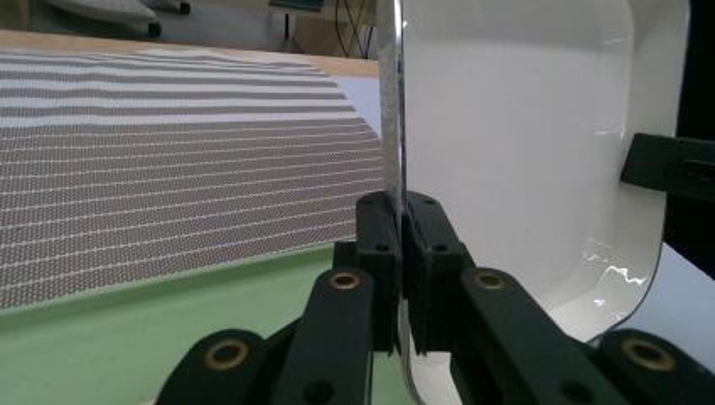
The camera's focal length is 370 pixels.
Depth comparison of the surface at (43,380) and the surface at (177,183): the farther is the surface at (177,183).
The surface at (415,58) is at a depth of 13 centimeters.
The z-distance from the camera to the surface at (548,232) is 17 centimeters.
The estimated distance from the surface at (415,58) to the surface at (177,183) is 18 centimeters.
The distance from the camera to the surface at (424,306) is 8 centimeters.
Seen from the camera, the surface at (633,248) lies at a depth of 18 centimeters.
